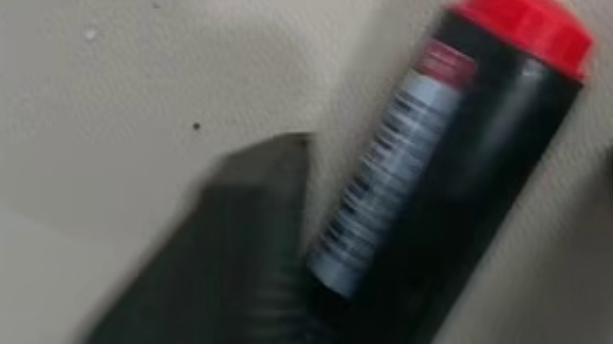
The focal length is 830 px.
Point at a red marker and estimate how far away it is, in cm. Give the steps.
Position in the image: (525, 22)
Edges: (330, 216), (458, 292)
Apparent span = sqrt((458 - 330)^2 + (292 - 216)^2) = 149 px
Physical span ≈ 1.7 cm
Depth = focal length * physical span / apparent span = 830 * 1.7 / 149 = 9.5 cm
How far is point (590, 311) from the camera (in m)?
0.102
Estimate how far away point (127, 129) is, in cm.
10.8
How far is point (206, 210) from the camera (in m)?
0.082
